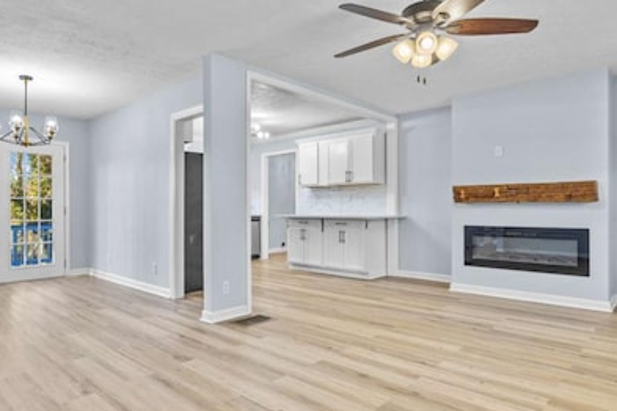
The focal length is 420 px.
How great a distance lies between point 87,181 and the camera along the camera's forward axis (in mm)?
6471

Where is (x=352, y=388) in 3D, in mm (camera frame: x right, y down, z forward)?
(248, 1100, 2536)

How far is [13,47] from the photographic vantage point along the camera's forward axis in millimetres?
3483

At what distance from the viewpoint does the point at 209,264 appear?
3842 mm

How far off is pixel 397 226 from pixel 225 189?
139 inches

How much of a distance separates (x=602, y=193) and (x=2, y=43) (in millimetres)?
5977

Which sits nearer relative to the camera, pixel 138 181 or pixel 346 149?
pixel 138 181

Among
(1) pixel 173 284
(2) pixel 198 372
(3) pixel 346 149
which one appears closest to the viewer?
(2) pixel 198 372

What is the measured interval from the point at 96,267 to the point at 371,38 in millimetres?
5278

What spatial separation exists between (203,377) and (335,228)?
427 cm

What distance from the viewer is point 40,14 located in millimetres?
2920

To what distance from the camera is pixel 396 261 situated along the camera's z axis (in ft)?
22.0

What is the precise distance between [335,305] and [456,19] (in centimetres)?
307

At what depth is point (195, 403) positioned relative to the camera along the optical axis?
226 cm

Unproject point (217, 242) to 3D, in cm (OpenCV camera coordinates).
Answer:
(-88, 35, 387)

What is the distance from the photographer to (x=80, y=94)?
16.5 ft

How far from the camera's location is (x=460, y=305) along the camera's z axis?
473 centimetres

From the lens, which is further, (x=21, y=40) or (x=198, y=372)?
(x=21, y=40)

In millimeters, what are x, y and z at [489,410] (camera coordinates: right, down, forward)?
(950, 1098, 2332)

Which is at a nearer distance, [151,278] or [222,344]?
[222,344]

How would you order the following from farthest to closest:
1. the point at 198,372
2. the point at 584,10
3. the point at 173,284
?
the point at 173,284 → the point at 584,10 → the point at 198,372

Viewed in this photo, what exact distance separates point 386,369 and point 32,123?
5.98m

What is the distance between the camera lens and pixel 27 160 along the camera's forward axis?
5.85 meters
